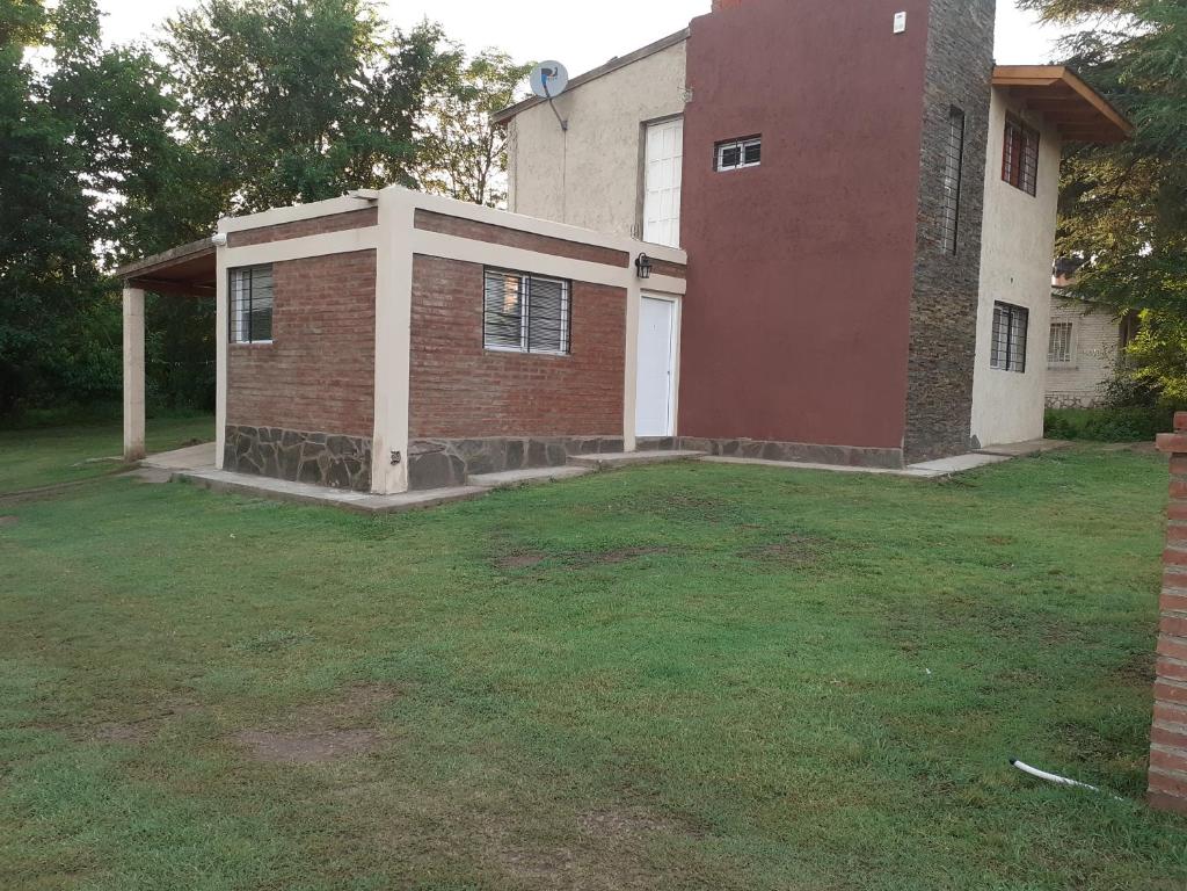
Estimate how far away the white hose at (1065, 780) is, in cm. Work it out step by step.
Edge pixels: (1008, 760), (1124, 798)
True size: about 43.5 cm
Size in the image = sqrt((1124 - 1008)^2 + (798 - 760)^2) = 122 px
Focal length: about 890 px
Depth = focal length * true size / size in the image = 890 * 43.5 / 122 = 317.3 cm
